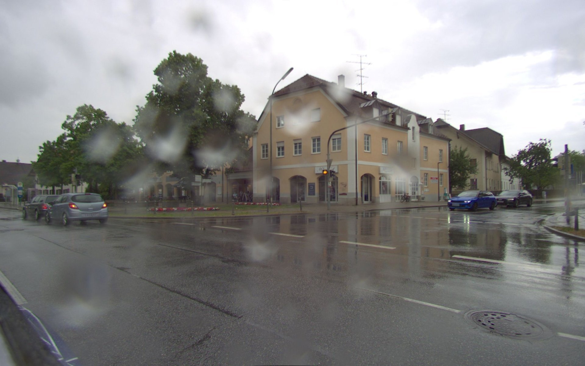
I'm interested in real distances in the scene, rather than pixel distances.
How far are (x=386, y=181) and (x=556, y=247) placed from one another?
49.0 ft

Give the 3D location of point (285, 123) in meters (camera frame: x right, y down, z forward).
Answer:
(-0.32, -6.01, 32.28)

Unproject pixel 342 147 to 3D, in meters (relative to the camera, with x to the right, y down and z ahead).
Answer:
(4.99, -3.07, 28.11)

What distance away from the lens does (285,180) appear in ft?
105

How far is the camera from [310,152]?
30.3 metres

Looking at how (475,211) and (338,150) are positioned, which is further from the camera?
(338,150)

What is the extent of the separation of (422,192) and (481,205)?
13.9 metres

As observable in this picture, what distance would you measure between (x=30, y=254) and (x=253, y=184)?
2789 centimetres

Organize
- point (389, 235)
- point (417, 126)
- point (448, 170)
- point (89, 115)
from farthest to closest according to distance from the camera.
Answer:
point (89, 115), point (448, 170), point (417, 126), point (389, 235)

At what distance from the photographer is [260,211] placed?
2364 centimetres

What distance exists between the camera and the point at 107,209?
44.7 feet

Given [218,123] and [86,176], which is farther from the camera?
[86,176]

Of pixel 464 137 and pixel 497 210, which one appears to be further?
pixel 464 137

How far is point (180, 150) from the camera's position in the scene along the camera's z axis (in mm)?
24353

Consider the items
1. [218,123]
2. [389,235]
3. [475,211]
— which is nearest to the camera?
[475,211]

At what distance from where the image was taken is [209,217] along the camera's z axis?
19028 mm

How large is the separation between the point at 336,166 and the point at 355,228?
5.76 m

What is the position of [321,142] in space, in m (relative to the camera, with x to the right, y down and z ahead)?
(3.23, -3.71, 29.51)

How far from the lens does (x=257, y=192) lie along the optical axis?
113 feet

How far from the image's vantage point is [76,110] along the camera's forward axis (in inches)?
1878

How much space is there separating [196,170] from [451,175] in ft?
112

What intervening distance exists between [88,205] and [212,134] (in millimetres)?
14299

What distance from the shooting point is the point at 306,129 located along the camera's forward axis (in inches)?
1202
